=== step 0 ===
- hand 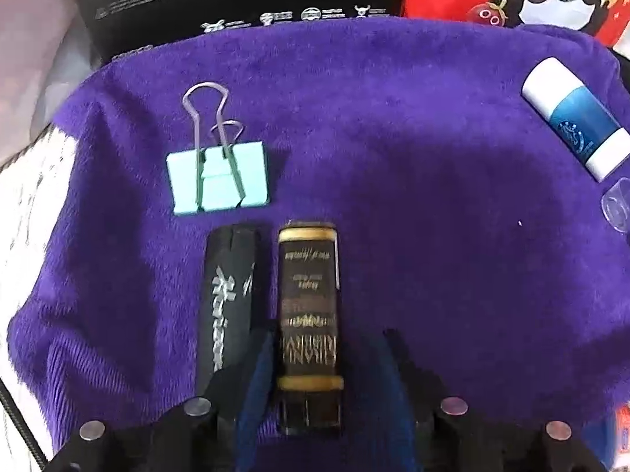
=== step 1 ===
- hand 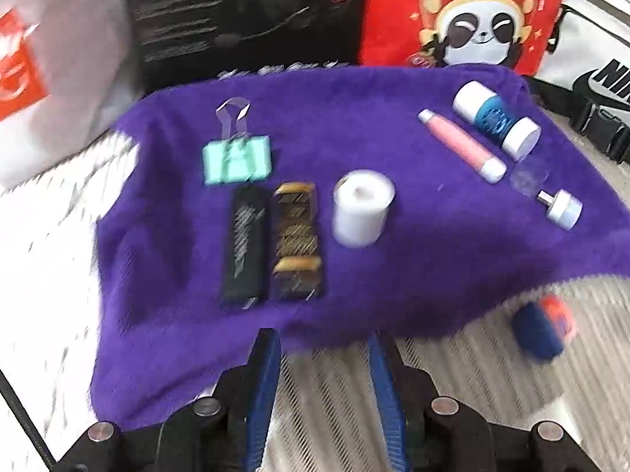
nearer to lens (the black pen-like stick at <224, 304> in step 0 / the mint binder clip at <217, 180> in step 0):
the black pen-like stick
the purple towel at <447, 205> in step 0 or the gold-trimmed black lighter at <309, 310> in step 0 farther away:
the purple towel
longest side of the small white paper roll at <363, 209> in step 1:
46 mm
